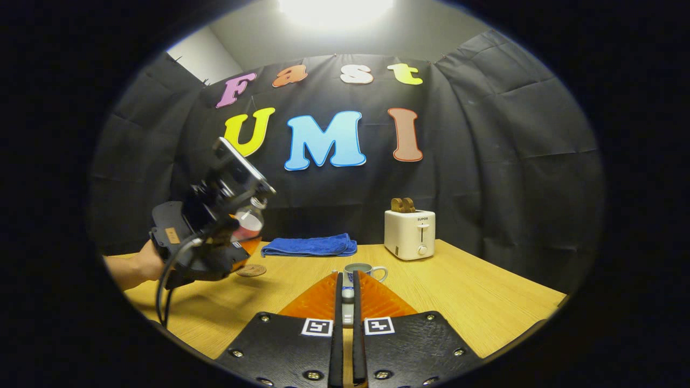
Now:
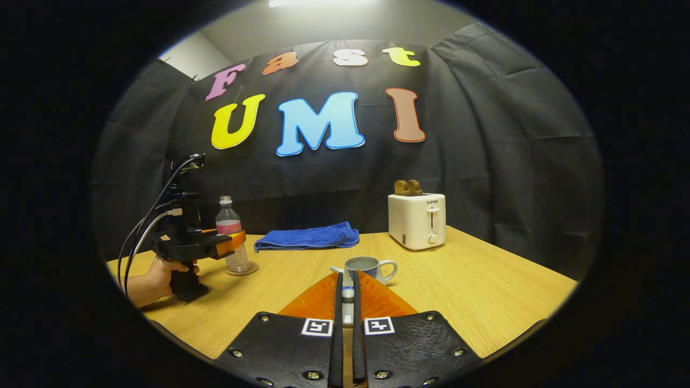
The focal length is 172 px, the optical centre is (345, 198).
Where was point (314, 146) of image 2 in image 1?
[319, 163]
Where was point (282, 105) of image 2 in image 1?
[291, 121]
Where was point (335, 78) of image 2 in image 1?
[341, 96]
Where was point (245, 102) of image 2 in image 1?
[255, 114]
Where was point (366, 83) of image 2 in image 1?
[370, 102]
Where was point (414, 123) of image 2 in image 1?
[412, 143]
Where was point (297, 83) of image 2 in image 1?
[305, 98]
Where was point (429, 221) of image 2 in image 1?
[420, 235]
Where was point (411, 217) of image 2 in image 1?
[403, 232]
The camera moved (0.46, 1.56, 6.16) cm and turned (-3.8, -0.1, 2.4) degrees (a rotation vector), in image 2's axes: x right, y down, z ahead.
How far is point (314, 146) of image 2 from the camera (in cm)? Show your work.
In image 1: (319, 163)
Lens distortion: too large to triangulate
Estimated depth ≈ 62.0 cm
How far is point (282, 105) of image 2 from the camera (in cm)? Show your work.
In image 1: (291, 121)
Lens distortion: too large to triangulate
Estimated depth ≈ 61.9 cm
